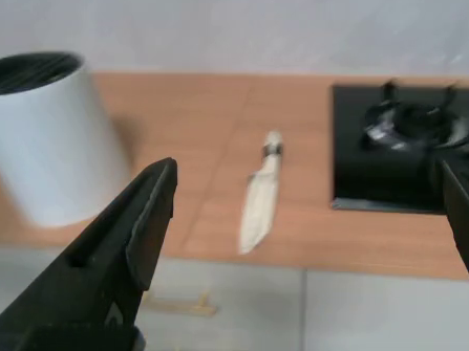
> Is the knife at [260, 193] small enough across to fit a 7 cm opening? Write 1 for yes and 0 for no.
1
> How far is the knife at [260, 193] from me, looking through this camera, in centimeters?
about 49.2 cm
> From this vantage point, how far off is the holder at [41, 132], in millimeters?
about 400 mm
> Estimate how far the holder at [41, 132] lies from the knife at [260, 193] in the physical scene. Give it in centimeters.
about 27.9 cm
